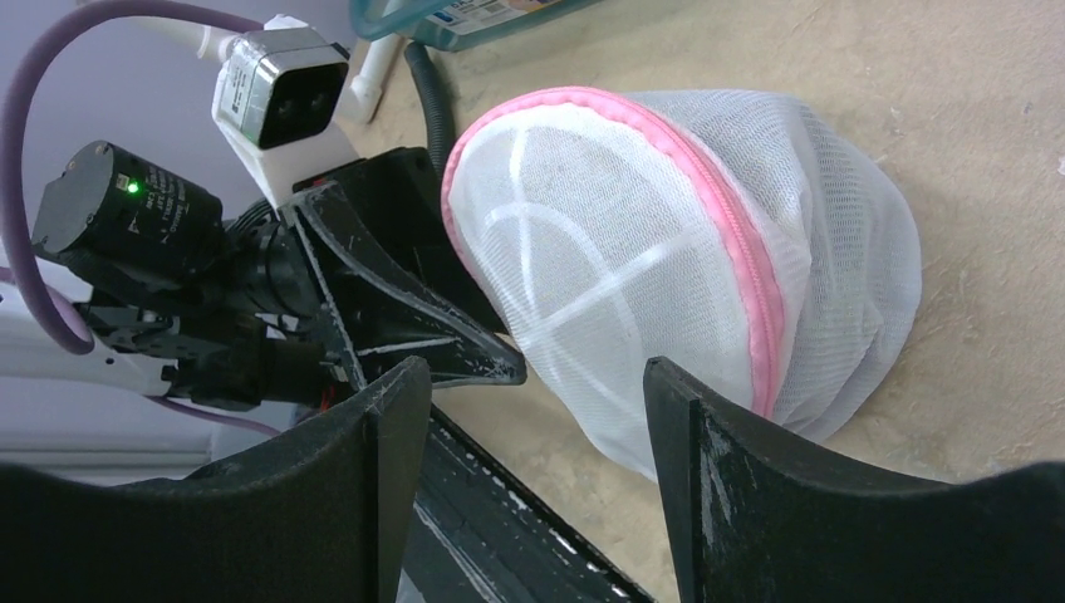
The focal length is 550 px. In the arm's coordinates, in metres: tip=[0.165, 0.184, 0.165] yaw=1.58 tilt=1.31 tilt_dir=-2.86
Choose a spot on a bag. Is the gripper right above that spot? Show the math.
Bag: at (678, 226)
Spot straight below the gripper: (609, 379)
Gap right in the image ≈ 0.039 m
Gap up in the image ≈ 0.033 m
Image right, in the arm's axes = (cos(yaw), sin(yaw)) = (cos(1.58), sin(1.58)) = (-0.009, 1.000)
Image up, in the arm's axes = (-sin(yaw), cos(yaw)) = (-1.000, -0.009)
Move = gap right × image right + gap up × image up = 0.039 × (-0.009, 1.000) + 0.033 × (-1.000, -0.009) = (-0.033, 0.039) m
New position = tip + move = (0.165, 0.184) + (-0.033, 0.039) = (0.132, 0.223) m
Length of the move = √((-0.033)² + 0.039²) = 0.051 m
Lined up (within 0.02 m)? 0.051 ≥ 0.02, so no
